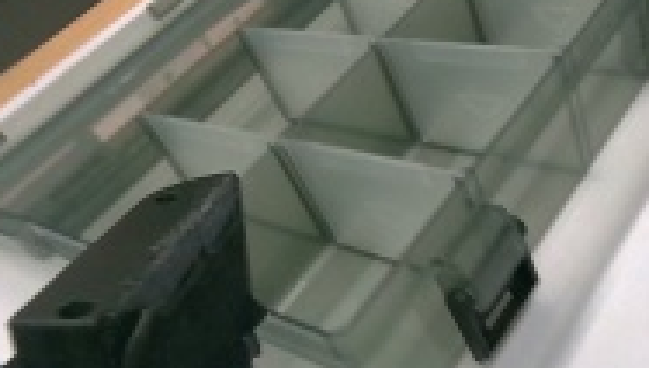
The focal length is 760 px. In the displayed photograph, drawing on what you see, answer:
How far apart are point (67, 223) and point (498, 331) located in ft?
0.452

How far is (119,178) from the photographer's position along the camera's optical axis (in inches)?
9.96

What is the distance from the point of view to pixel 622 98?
0.223 m

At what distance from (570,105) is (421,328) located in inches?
3.03

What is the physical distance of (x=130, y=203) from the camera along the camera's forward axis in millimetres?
257

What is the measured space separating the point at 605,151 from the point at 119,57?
26.3 centimetres

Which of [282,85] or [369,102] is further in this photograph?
[282,85]

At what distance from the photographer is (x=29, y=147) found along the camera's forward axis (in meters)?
0.362

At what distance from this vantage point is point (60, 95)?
38.6 cm

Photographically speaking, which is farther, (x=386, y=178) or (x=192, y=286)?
(x=386, y=178)

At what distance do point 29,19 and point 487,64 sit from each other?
175.3cm

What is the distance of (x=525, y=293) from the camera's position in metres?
0.180

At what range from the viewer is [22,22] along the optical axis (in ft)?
5.866

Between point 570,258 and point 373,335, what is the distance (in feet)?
0.236

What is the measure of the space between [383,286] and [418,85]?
0.097m

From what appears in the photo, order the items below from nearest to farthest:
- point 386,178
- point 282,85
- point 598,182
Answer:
point 386,178 → point 598,182 → point 282,85

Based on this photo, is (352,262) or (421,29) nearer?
(352,262)

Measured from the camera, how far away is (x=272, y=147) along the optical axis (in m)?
0.211

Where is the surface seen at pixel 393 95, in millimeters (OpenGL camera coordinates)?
(23, 28, -240)

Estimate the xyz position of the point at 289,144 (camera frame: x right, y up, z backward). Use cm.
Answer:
(-0.8, 1.0, -20.5)

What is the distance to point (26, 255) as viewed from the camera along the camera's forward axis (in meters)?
0.304

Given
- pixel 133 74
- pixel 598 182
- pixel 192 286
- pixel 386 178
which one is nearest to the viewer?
pixel 192 286

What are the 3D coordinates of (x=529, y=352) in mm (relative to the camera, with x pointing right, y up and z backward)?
(50, -41, -177)
